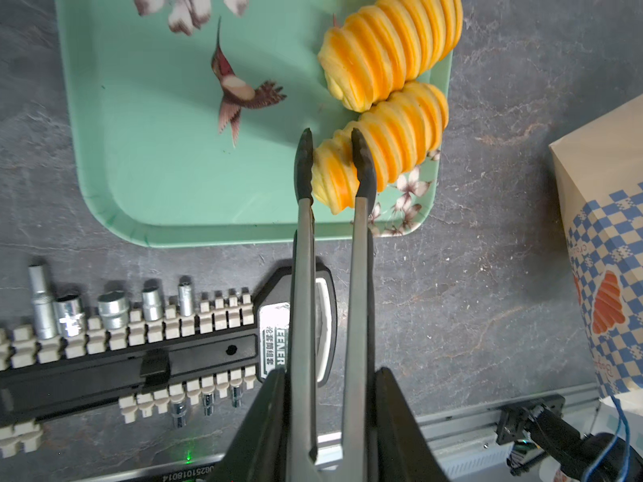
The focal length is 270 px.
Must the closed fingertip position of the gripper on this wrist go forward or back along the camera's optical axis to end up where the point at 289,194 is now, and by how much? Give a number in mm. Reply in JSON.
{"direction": "forward", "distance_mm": 154}

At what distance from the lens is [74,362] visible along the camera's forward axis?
0.207 metres

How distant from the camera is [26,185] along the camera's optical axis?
0.186 metres

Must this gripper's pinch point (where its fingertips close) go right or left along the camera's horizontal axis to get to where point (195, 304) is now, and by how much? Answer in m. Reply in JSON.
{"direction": "left", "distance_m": 0.113}

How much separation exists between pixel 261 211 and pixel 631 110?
451mm

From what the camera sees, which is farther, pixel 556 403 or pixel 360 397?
pixel 556 403

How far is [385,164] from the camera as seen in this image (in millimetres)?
214

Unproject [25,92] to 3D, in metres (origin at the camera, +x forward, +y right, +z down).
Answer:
(0.175, -0.190, -0.089)

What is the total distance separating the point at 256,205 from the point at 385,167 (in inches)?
4.53

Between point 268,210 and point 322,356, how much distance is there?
0.159 metres

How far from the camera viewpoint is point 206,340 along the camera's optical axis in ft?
0.789

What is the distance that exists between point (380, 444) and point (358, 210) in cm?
8.1

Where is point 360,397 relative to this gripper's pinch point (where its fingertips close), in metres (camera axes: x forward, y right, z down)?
(-0.015, 0.010, -0.005)

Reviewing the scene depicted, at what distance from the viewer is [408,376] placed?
37.0 centimetres

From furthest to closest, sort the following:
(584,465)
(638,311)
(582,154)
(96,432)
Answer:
1. (584,465)
2. (582,154)
3. (638,311)
4. (96,432)

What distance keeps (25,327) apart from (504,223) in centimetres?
51.2

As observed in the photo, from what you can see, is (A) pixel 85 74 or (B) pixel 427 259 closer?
(A) pixel 85 74

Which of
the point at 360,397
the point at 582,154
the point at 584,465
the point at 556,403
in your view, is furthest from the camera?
the point at 556,403

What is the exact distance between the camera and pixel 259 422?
0.235 feet

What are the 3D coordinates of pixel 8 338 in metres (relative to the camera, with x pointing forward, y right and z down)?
(0.201, -0.223, 0.064)

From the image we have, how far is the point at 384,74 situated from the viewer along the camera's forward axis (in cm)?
21.6

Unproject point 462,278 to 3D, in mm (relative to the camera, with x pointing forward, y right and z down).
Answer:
(370, 196, 48)

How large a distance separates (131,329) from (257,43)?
23.7 centimetres

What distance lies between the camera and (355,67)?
0.209 metres

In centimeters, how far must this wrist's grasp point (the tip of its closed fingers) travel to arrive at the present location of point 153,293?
18.3

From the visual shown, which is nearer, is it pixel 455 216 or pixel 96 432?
pixel 96 432

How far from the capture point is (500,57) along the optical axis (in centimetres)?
31.3
